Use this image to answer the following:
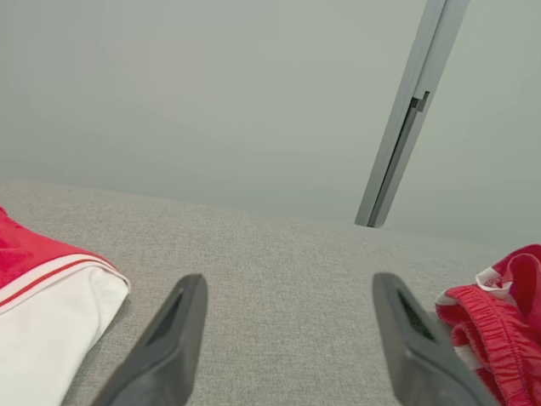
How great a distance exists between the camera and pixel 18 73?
0.64 metres

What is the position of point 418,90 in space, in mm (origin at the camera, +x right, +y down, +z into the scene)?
(254, -190, 722)

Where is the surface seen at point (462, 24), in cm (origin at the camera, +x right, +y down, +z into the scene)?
(30.7, -28.5, 68.1)

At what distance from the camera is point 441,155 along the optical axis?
2.526 feet

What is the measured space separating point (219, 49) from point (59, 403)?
0.56 metres

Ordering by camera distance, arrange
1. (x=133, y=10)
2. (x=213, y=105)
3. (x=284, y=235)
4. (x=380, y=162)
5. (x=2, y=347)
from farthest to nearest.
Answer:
(x=380, y=162) → (x=213, y=105) → (x=133, y=10) → (x=284, y=235) → (x=2, y=347)

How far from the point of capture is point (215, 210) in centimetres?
45.1

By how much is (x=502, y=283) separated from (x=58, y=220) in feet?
1.15

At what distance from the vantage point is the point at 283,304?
29.9 cm

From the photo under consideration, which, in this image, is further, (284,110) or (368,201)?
(368,201)

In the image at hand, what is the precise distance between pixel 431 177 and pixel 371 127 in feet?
0.55

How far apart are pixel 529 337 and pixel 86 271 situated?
0.27 meters

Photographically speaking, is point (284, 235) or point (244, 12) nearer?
point (284, 235)

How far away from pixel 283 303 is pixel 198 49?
0.47m

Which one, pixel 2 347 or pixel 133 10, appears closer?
pixel 2 347

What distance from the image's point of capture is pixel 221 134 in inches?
27.82

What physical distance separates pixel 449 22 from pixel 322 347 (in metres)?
0.62

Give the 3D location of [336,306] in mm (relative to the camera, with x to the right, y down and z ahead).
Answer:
(50, 78, 305)

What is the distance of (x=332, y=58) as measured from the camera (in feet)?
2.22

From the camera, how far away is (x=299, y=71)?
2.228ft

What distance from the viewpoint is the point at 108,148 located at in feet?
2.29

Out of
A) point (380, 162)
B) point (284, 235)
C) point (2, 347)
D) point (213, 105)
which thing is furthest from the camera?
point (380, 162)

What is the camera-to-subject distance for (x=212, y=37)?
0.65 meters
